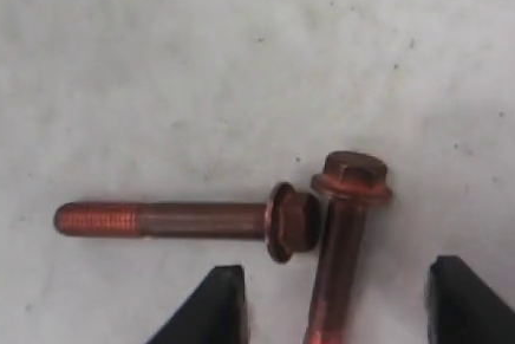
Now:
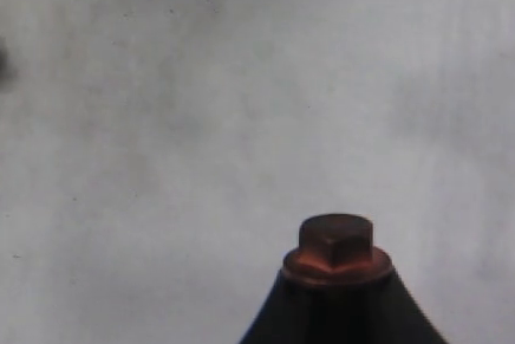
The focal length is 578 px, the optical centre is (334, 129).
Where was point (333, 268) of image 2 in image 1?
moved
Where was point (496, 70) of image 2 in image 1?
out of view
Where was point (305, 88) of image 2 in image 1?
out of view
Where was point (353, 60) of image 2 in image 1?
out of view
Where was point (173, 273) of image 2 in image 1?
out of view
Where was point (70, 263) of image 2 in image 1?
out of view
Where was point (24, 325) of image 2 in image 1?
out of view
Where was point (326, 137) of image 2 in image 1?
out of view
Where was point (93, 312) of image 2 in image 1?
out of view
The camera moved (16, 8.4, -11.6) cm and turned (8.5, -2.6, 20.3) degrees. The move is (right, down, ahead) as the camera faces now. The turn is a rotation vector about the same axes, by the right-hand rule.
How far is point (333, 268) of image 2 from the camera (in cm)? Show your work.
Match in image 1: it moved, so can't triangulate
Depth ≈ 9.8 cm
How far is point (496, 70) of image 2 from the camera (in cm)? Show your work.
Match in image 1: out of view, so can't triangulate
Depth ≈ 20.0 cm
